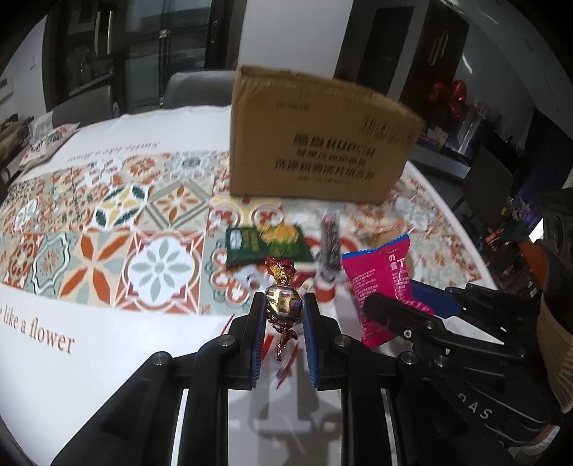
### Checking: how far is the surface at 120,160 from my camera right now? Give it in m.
roughly 0.306 meters

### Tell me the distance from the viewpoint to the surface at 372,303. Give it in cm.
roughly 13.2 centimeters

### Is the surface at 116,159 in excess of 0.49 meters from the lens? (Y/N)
N

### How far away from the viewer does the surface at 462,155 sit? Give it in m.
roughly 2.203 meters

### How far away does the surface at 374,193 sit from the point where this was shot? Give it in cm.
roughly 29.6 centimeters

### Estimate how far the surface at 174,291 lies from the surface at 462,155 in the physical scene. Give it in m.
roughly 3.609 meters

